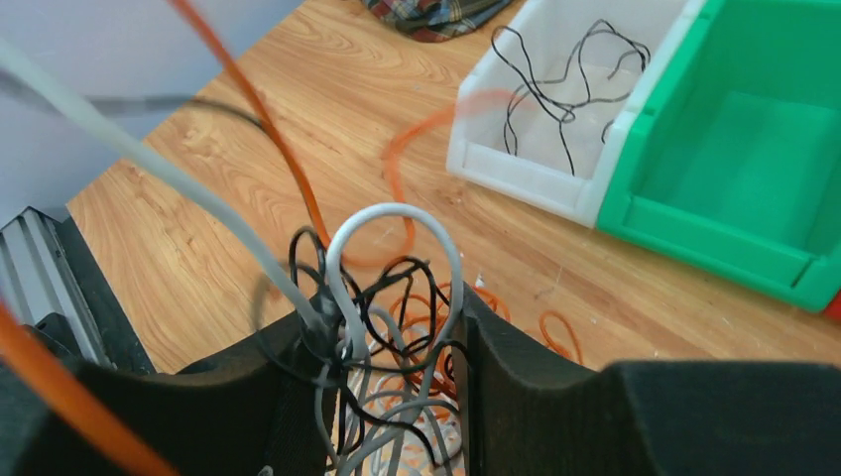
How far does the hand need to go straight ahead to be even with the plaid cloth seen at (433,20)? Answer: around 39.6 cm
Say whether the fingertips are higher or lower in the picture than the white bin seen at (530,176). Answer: lower
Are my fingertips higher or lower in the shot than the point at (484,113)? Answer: lower
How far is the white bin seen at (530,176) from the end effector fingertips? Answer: around 18.2 cm
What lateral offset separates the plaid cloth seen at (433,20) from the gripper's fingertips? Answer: right: 2.3 cm
